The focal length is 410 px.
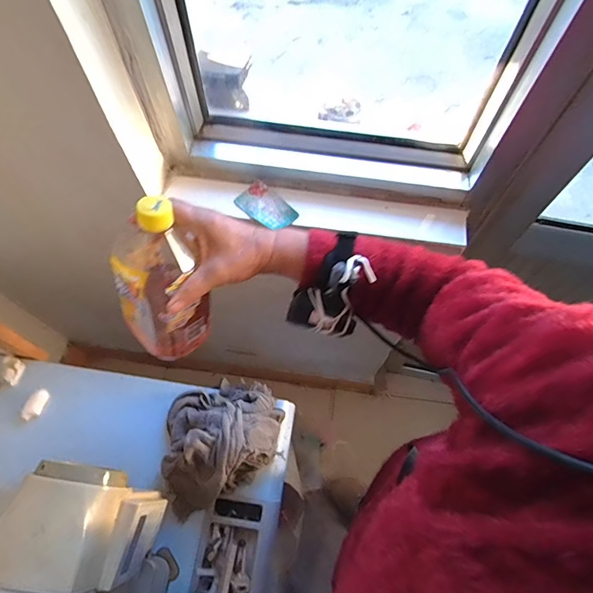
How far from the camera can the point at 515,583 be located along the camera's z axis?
194mm

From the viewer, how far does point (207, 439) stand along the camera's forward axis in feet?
1.81

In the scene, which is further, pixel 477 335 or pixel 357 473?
pixel 357 473

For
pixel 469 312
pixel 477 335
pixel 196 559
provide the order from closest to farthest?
pixel 477 335 < pixel 469 312 < pixel 196 559

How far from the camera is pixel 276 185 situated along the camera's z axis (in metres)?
0.61

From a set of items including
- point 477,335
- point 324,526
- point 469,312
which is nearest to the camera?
point 477,335

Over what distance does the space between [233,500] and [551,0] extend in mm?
685

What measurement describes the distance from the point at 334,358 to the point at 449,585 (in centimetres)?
100.4

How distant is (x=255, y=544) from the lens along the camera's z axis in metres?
0.56

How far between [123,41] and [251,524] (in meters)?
0.63

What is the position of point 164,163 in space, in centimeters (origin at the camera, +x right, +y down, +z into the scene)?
(-19.7, -19.8, 60.4)

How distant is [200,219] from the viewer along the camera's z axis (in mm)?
395

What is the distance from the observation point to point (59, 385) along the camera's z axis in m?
0.63

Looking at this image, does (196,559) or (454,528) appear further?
(196,559)

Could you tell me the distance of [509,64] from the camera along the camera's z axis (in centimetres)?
45.5

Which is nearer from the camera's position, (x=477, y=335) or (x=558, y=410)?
(x=558, y=410)

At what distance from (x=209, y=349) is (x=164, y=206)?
3.143ft

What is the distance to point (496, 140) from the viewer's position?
0.52m

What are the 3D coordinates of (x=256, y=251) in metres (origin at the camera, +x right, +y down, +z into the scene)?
(-0.040, -0.045, 0.405)

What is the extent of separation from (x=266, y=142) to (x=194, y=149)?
107mm

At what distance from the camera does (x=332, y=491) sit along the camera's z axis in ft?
4.05

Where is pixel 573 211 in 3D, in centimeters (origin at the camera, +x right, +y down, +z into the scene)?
(144.9, -44.2, 212.6)

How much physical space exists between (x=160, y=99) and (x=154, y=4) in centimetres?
10.1
